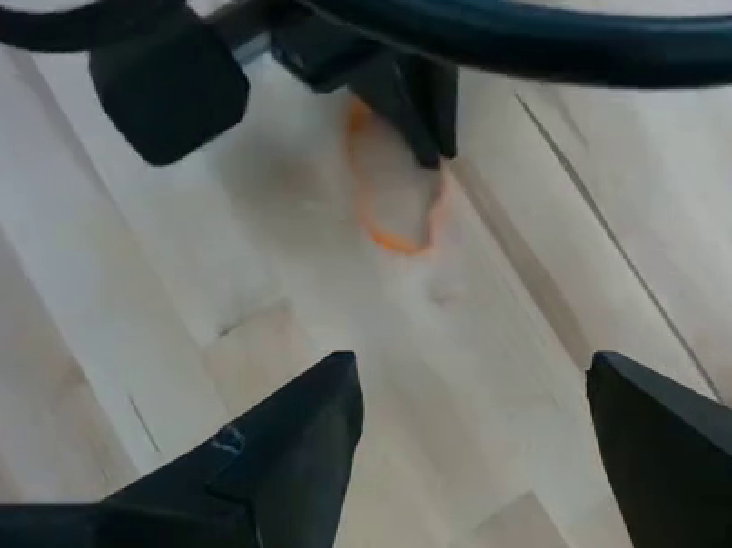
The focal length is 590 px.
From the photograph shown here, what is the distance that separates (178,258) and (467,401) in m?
0.137

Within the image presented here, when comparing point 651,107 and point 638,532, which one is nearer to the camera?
point 638,532

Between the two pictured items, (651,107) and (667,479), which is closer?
(667,479)

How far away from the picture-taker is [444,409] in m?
0.244

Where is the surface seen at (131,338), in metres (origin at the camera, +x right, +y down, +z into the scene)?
(-0.098, 0.027, 0.260)

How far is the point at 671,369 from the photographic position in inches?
9.37

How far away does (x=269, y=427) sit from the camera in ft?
0.249

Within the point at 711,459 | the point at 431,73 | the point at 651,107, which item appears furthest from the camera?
the point at 651,107

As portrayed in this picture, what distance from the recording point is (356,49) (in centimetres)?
20.4

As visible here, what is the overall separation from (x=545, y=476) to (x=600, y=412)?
155 millimetres

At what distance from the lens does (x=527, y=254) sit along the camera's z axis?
250mm

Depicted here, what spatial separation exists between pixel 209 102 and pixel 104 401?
14.0 centimetres

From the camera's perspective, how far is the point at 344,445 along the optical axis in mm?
93

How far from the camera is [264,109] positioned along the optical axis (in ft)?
0.883

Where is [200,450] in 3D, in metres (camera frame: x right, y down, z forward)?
(-0.019, 0.021, 0.070)

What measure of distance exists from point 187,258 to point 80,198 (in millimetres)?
55

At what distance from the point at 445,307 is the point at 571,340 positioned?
55 mm

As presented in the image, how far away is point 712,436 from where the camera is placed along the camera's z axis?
6.8 cm

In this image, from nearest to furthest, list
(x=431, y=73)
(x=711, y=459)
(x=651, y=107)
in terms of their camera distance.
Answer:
(x=711, y=459)
(x=431, y=73)
(x=651, y=107)

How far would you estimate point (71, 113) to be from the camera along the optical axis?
276mm

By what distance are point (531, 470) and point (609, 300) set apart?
0.080 m

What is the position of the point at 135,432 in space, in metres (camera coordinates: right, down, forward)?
(-0.094, 0.066, 0.254)

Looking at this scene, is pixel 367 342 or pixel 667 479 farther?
pixel 367 342
